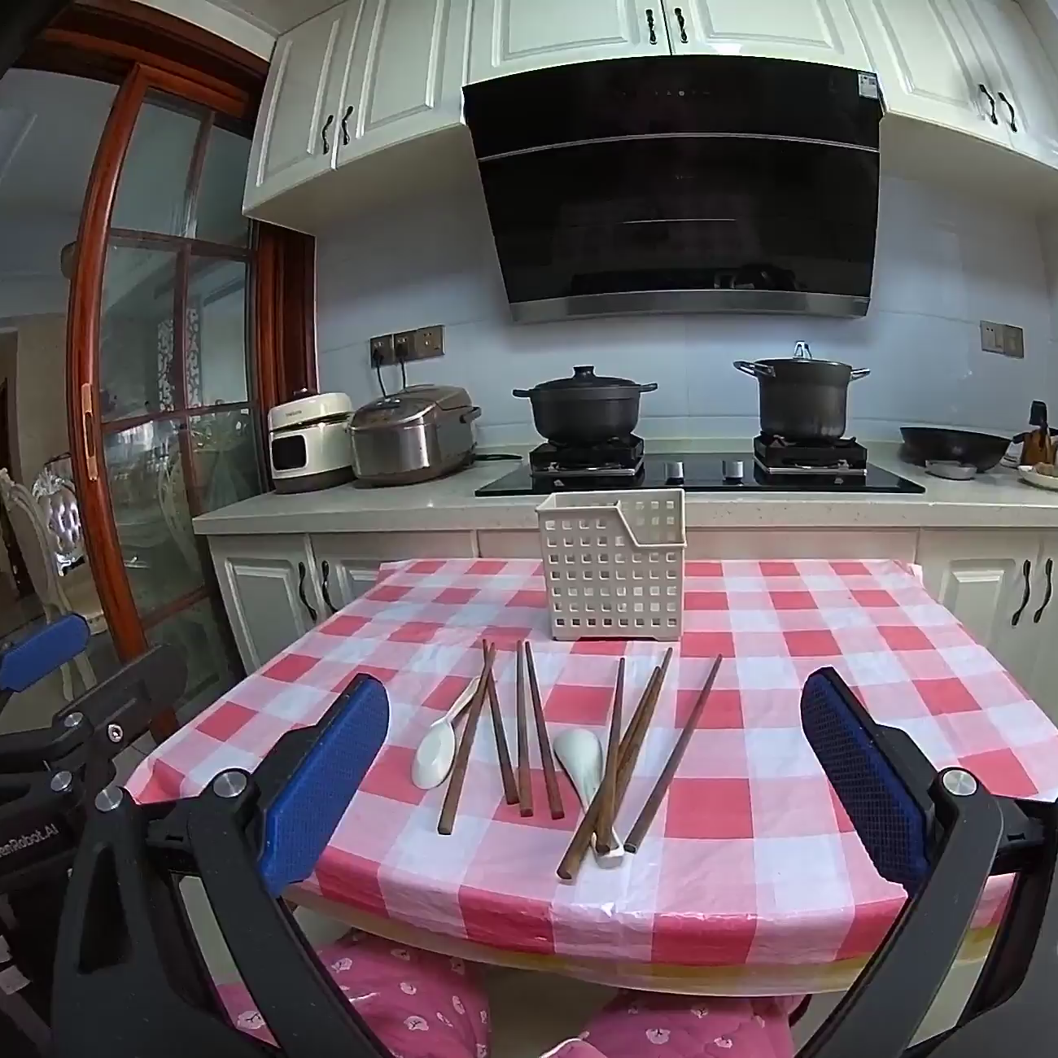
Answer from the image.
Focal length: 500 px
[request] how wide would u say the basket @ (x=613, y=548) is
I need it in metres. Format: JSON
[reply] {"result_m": 0.14}
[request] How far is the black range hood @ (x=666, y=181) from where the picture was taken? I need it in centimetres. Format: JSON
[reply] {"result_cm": 89}
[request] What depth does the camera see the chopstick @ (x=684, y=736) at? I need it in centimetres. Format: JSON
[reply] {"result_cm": 36}
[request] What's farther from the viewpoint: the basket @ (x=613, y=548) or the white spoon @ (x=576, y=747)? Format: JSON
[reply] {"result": "basket"}
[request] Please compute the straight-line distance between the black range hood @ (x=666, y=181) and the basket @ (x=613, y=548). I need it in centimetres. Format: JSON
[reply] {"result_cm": 89}
